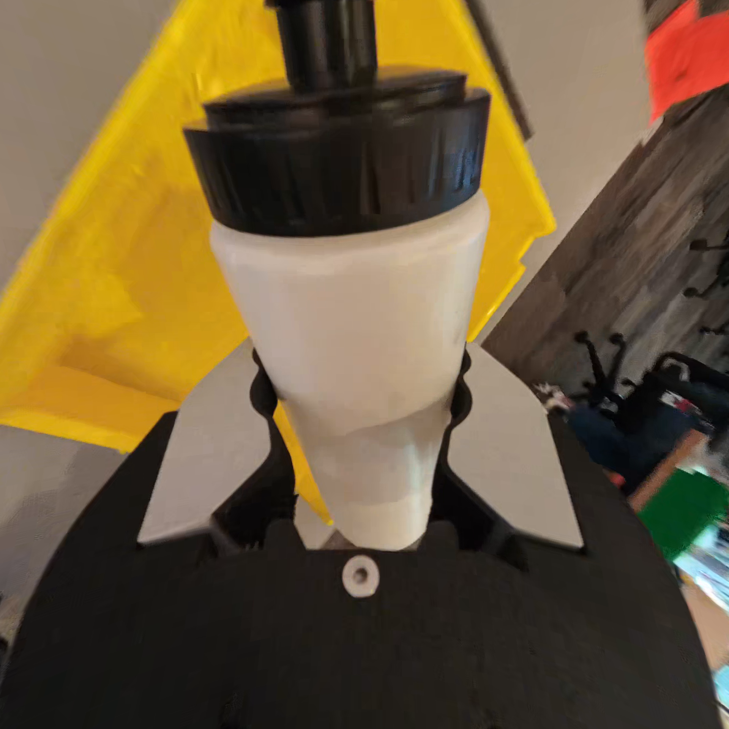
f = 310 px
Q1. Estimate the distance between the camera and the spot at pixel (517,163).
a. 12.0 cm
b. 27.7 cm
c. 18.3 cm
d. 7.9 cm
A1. c

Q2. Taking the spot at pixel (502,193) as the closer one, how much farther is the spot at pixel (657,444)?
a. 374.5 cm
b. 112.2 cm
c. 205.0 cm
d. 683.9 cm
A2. b

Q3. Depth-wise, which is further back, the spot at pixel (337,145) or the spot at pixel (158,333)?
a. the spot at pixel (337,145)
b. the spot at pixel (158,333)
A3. b

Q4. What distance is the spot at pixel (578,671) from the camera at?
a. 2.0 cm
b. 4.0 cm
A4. b

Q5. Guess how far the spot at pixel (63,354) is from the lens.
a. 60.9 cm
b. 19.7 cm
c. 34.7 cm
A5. b

